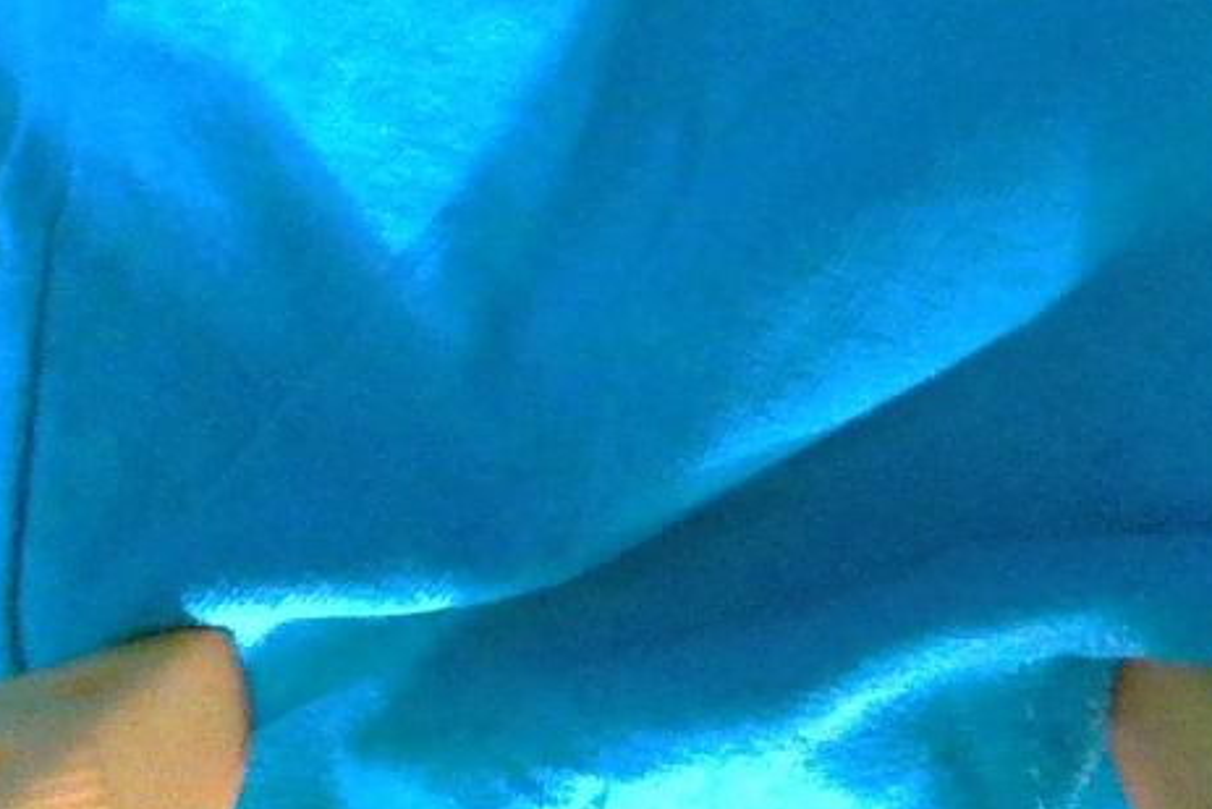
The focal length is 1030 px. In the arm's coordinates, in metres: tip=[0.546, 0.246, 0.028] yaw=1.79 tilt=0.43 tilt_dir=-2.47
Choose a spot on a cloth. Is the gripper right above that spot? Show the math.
Cloth: pixel (710, 223)
Spot straight below the gripper: (681, 681)
Error right in the picture ≈ 0.004 m
Error up in the picture ≈ 0.042 m
Picture right, in the arm's axes = (cos(yaw), sin(yaw)) = (cos(1.79), sin(1.79)) = (-0.217, 0.976)
Picture up, in the arm's axes = (-sin(yaw), cos(yaw)) = (-0.976, -0.217)
Move = error right × picture right + error up × picture up = 0.004 × (-0.217, 0.976) + 0.042 × (-0.976, -0.217) = (-0.042, -0.005) m
Goal = tip + move = (0.546, 0.246) + (-0.042, -0.005) = (0.504, 0.241) m
Length of the move = √((-0.042)² + (-0.005)²) = 0.042 m
Lined up (within 0.02 m)? 0.042 ≥ 0.02, so no
